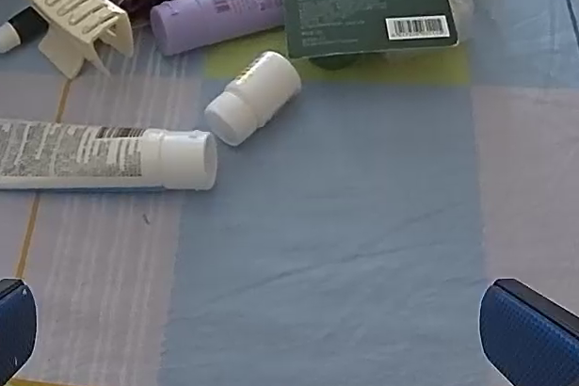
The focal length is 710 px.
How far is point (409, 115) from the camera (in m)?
0.375
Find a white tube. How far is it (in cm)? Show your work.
Location: (9, 154)
Endpoints: (84, 126), (84, 188)
Apparent size = 188 − 126 = 62 px
Real size ≈ 3.2 cm
Depth = focal length × real size / apparent size = 710 × 3.2 / 62 = 36.6 cm
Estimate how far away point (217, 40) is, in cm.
39.4
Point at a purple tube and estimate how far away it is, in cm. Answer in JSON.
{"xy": [245, 6], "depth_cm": 39.3}
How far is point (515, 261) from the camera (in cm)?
32.5
